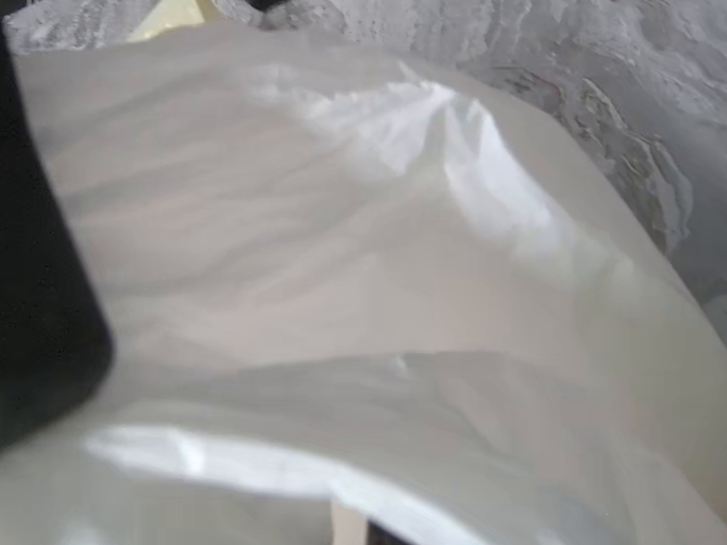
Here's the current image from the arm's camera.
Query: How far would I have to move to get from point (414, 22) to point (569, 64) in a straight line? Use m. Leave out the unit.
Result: 0.111
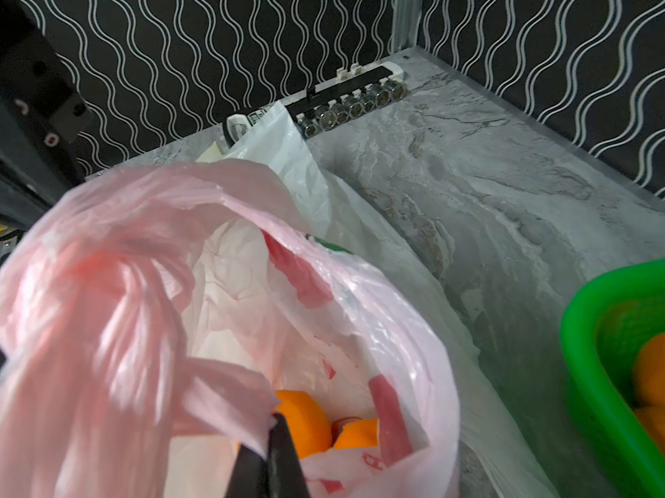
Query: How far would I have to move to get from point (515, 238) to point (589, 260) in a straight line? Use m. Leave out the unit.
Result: 0.063
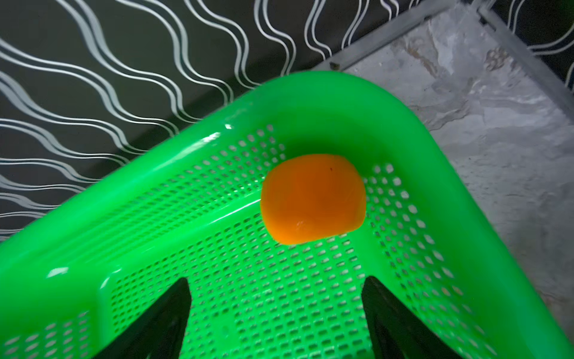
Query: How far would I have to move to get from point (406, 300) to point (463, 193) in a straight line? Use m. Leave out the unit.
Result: 0.098
